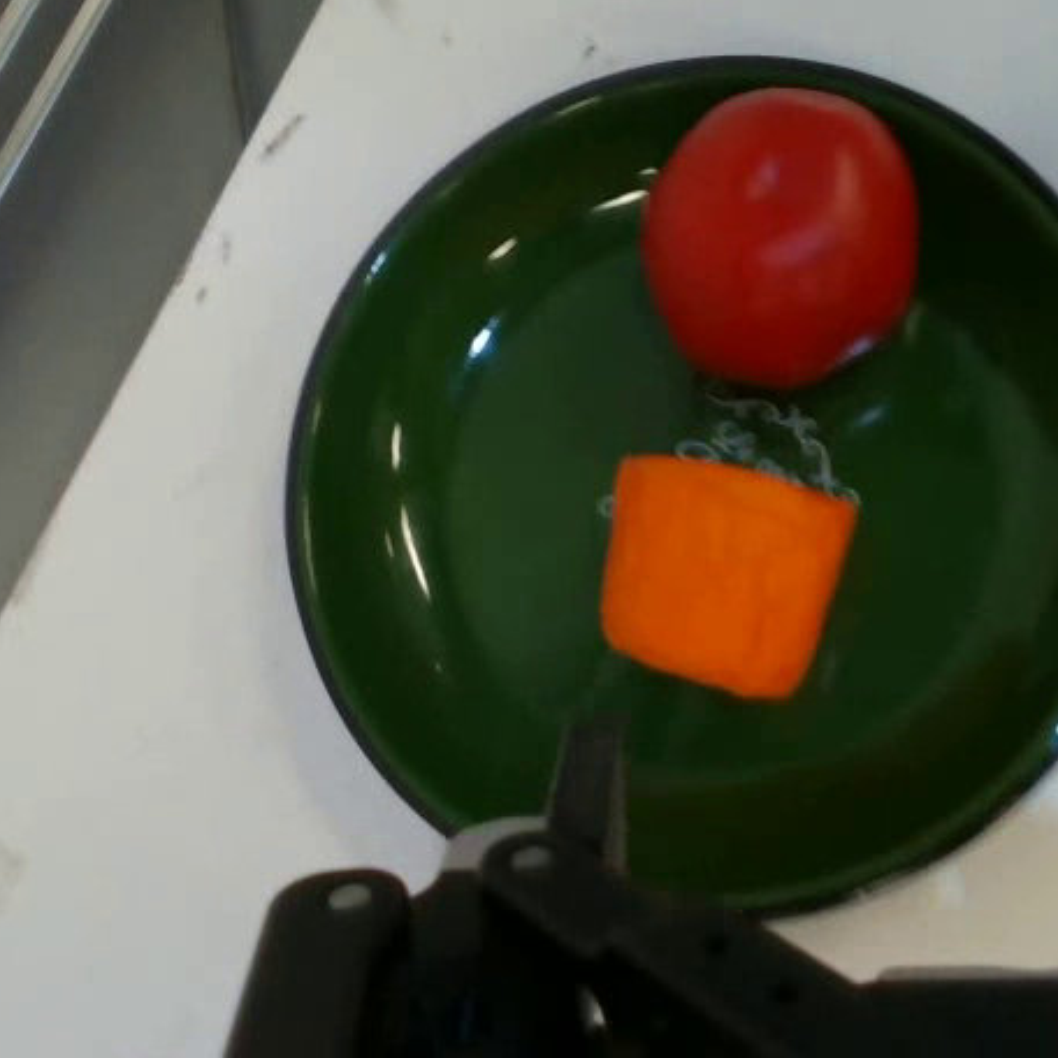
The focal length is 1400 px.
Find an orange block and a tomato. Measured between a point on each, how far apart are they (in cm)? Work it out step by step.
Orange block: pixel (727, 553), depth ≈ 32.1 cm
Tomato: pixel (778, 233), depth ≈ 33.4 cm
Offset across the image ≈ 7.7 cm
Depth offset = 33.4 - 32.1 = 1.3 cm
Straight-line distance = √(offset across the image² + depth offset²) = √(7.7² + 1.3²) = 7.8 cm
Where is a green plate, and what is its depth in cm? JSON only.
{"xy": [495, 360], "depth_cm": 40.6}
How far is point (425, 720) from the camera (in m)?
0.372
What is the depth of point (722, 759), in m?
0.367
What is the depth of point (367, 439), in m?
0.397
